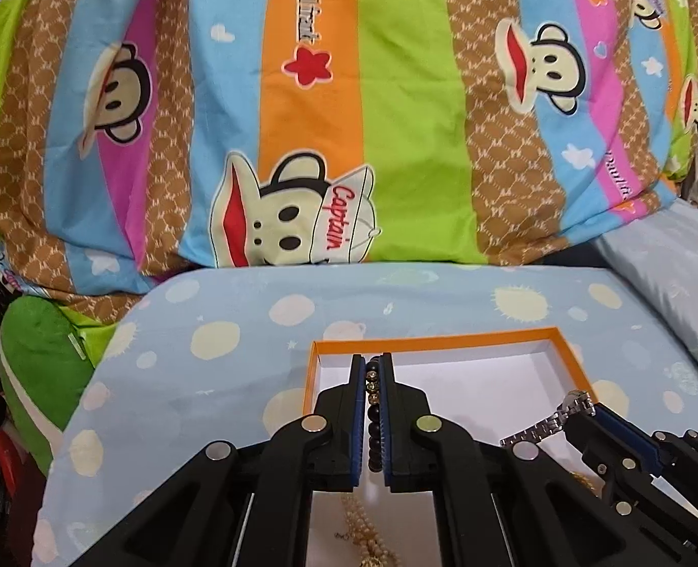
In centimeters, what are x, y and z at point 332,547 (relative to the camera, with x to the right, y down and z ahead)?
(-1.3, 15.1, 13.2)

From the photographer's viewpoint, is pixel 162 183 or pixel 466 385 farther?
pixel 162 183

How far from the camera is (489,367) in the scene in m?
0.231

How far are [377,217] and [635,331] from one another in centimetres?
35.0

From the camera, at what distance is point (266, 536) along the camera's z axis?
1.71 inches

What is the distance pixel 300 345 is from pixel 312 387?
62 mm

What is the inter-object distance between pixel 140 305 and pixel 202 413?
201mm

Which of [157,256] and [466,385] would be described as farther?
[157,256]

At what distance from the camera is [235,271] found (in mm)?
367

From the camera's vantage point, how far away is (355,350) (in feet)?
0.769

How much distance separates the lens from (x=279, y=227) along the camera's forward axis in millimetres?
367

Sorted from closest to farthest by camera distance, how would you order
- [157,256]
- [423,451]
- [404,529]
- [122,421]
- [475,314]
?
[423,451] < [404,529] < [122,421] < [475,314] < [157,256]

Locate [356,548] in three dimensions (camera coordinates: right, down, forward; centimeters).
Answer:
(0.1, 14.9, 12.8)

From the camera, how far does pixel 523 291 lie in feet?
1.014

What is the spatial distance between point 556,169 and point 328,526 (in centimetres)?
50.3

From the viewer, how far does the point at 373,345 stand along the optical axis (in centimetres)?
23.2

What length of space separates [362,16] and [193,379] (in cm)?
50.2

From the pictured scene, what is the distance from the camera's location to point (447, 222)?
37.1 cm

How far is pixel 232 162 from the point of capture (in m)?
0.343

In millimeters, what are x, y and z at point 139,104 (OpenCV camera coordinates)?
(-366, -302, 380)

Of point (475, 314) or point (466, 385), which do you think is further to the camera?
point (475, 314)

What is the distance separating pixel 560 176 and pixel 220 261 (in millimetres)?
499

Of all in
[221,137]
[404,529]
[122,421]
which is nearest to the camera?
[404,529]
